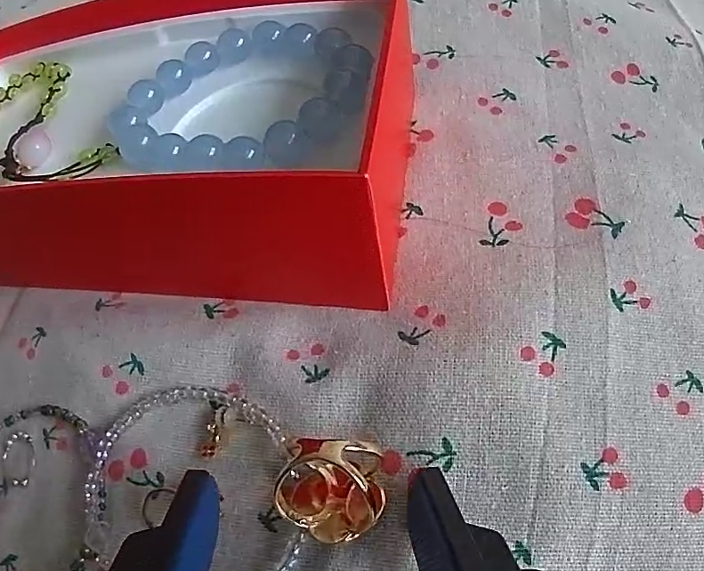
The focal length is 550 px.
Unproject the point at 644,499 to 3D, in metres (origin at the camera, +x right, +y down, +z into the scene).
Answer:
(0.072, 0.049, 0.111)

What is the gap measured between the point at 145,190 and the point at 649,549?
5.69 inches

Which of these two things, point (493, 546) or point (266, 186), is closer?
point (493, 546)

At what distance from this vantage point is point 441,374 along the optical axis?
0.443 feet

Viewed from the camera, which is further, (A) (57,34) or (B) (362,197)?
(A) (57,34)

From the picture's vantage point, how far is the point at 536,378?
0.429 ft

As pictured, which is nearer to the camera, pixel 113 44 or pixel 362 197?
pixel 362 197

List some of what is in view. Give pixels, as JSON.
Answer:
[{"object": "blue bead bracelet", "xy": [222, 100]}, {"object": "green bead bracelet", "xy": [18, 109]}, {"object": "gold ring", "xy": [331, 497]}]

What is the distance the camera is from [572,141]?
0.17 metres

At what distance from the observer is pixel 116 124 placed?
0.486 feet

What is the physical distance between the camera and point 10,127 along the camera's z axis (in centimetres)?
16.4

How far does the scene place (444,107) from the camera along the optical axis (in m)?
0.18

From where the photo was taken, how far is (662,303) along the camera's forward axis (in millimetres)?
135

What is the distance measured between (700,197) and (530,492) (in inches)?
4.35

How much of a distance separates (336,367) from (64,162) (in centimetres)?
10.5

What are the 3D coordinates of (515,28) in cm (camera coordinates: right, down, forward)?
(6.6, -10.4, 19.6)

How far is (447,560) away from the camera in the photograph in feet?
0.27

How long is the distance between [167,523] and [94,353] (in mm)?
82
